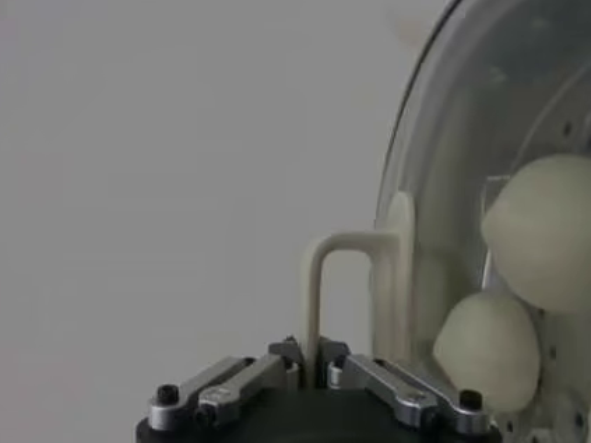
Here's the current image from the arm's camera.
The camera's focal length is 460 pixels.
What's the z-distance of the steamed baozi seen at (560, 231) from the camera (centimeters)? Roughly 20.8 centimeters from the viewpoint.
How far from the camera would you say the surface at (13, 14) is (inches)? The depth is 22.5 inches.
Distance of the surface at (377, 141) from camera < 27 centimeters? no
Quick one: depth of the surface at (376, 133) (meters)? Its depth is about 0.567 meters.
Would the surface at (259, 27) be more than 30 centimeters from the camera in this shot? yes
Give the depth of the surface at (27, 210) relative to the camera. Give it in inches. Depth: 21.5 inches.
